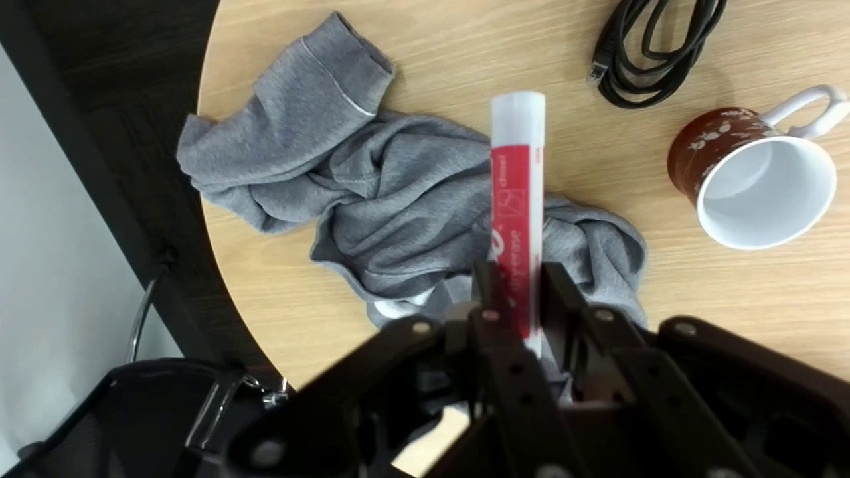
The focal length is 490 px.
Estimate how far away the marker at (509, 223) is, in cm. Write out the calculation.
Actual span ≈ 1.7 cm
Edge pixels: (491, 223), (542, 224)
Apparent span = sqrt((542 - 491)^2 + (224 - 223)^2) = 51 px
Depth = focal length * actual span / apparent span = 490 * 1.7 / 51 = 16.3 cm
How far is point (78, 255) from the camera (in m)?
1.252
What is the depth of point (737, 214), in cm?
42.1
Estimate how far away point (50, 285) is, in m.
1.159
